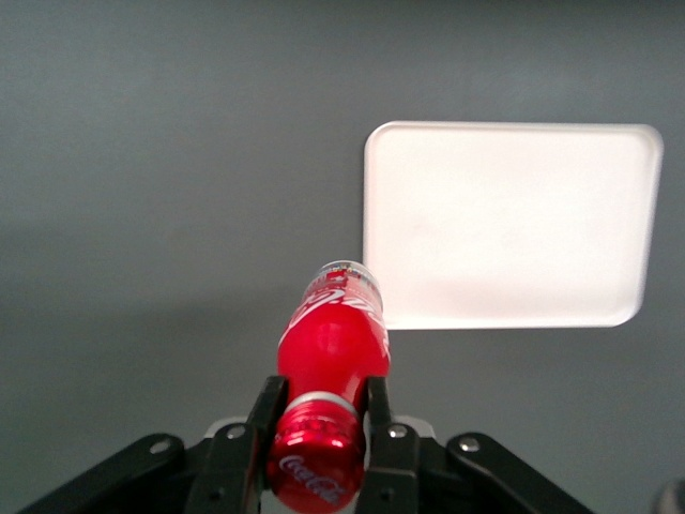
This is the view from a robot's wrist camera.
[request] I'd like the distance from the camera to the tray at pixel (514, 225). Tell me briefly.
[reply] Around 55.0cm.
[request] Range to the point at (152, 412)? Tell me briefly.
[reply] 57.0cm from the camera.
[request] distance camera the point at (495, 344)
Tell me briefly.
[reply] 58.1cm or so.
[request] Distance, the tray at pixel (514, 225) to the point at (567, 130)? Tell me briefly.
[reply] It's about 13.8cm.
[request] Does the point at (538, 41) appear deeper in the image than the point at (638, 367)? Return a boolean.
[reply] False
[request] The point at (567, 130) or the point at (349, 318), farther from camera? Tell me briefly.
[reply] The point at (567, 130) is deeper.
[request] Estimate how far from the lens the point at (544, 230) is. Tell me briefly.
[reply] Looks like 55.4cm.
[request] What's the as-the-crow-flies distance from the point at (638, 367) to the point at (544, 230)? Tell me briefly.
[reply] That's roughly 26.2cm.
